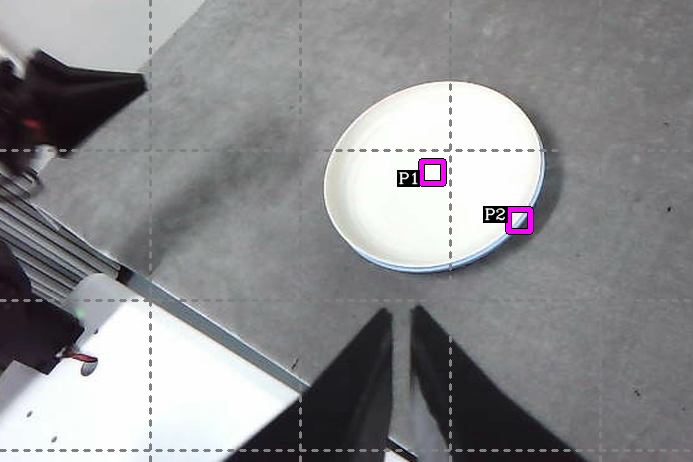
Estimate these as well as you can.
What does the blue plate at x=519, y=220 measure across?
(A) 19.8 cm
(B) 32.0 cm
(A) 19.8 cm
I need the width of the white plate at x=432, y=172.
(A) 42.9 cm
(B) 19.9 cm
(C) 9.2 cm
(B) 19.9 cm
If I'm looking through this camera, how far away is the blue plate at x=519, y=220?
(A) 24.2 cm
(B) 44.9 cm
(B) 44.9 cm
